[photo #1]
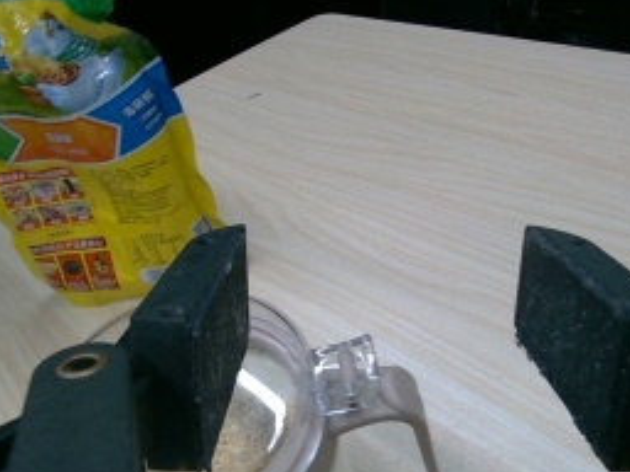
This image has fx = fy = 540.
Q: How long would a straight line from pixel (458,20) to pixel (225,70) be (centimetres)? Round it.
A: 121 centimetres
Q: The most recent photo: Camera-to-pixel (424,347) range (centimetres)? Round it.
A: 28 centimetres
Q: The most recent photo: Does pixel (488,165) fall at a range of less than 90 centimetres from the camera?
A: Yes
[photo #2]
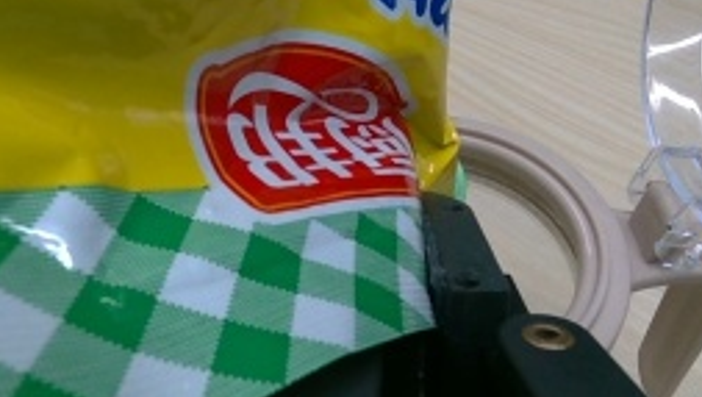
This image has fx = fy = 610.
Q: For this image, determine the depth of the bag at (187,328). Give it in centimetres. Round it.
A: 6 centimetres
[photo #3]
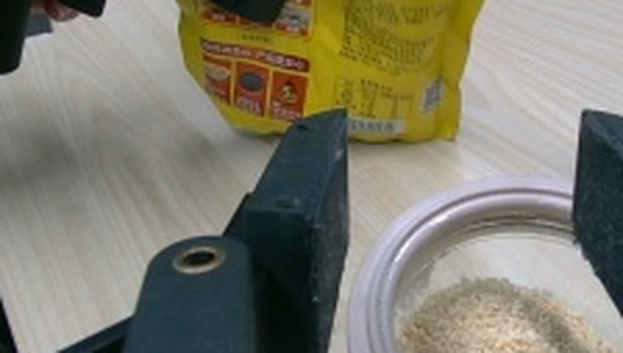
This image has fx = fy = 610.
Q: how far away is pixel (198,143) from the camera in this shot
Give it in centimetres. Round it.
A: 33 centimetres
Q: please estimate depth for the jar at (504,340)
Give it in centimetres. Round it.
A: 15 centimetres
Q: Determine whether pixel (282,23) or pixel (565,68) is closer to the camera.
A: Pixel (282,23)
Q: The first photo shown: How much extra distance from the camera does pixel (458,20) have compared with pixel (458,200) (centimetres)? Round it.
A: 124 centimetres
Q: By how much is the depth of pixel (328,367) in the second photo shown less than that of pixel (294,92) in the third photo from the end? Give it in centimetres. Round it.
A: 47 centimetres
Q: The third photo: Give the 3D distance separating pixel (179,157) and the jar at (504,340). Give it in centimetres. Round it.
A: 22 centimetres
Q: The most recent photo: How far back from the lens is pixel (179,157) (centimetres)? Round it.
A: 32 centimetres
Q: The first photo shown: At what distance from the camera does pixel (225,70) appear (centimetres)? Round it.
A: 62 centimetres
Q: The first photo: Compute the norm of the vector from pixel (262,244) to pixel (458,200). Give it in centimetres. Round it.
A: 14 centimetres
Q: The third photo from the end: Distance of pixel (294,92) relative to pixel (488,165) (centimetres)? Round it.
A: 23 centimetres
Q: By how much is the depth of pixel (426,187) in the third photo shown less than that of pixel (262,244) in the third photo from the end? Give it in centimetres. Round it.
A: 8 centimetres
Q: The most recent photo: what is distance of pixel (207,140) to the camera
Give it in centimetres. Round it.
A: 33 centimetres
